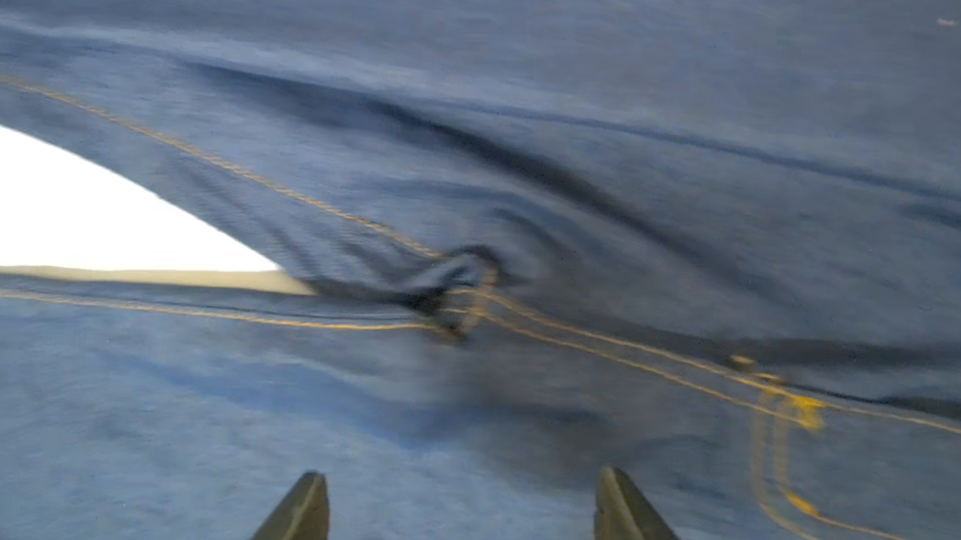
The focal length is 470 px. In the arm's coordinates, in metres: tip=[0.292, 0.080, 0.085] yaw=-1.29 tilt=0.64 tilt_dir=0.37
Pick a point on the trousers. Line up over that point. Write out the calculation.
Trousers: pixel (661, 140)
Going straight down, the gripper lands at: (468, 423)
Gap right in the picture ≈ 0.072 m
Gap up in the picture ≈ 0.095 m
Picture right, in the arm's axes = (cos(yaw), sin(yaw)) = (cos(-1.29), sin(-1.29)) = (0.277, -0.961)
Picture up, in the arm's axes = (-sin(yaw), cos(yaw)) = (0.961, 0.277)
Move = gap right × picture right + gap up × picture up = 0.072 × (0.277, -0.961) + 0.095 × (0.961, 0.277) = (0.111, -0.043) m
Goal = tip + move = (0.292, 0.080) + (0.111, -0.043) = (0.403, 0.037) m
Length of the move = √(0.111² + (-0.043)²) = 0.119 m
Lined up already (within 0.02 m)? 0.119 ≥ 0.02, so no
